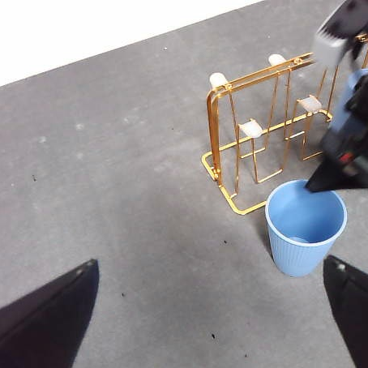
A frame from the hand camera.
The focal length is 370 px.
Does the end effector need a leftward or rightward shift to align with the cup @ [305, 227]?
Right

What is the remaining forward travel for the fingers to reach the cup @ [305, 227]?
31 centimeters

